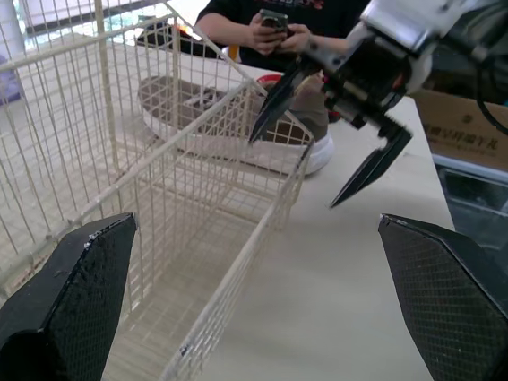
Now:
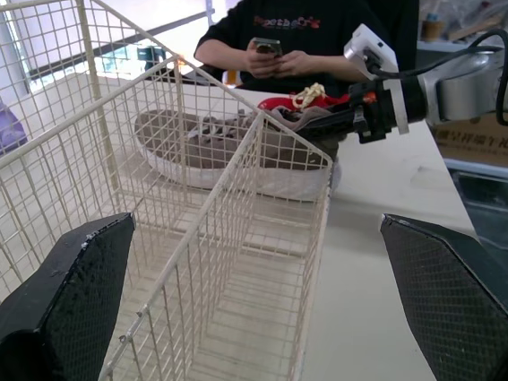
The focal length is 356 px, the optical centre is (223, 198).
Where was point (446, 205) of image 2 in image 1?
[424, 189]
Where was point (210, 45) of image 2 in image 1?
[210, 19]
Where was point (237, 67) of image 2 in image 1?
[239, 42]
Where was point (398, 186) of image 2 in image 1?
hidden
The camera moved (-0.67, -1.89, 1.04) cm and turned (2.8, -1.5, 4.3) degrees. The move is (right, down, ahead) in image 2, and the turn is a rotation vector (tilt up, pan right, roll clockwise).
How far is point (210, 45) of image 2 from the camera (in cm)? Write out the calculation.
In image 1: (210, 19)
Lens distortion: small
Without the rotation = (210, 19) rotated by (-2.8, 1.5, -4.3) degrees = (207, 42)
Shift in x = 207 - 210 = -3 px, too small to triangulate
Depth by eye: about 111.1 cm
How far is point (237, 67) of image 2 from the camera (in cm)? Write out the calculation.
In image 1: (239, 42)
Lens distortion: small
Without the rotation = (239, 42) rotated by (-2.8, 1.5, -4.3) degrees = (237, 61)
Shift in y = 61 - 67 = -6 px, too small to triangulate
Depth by eye: about 103.6 cm
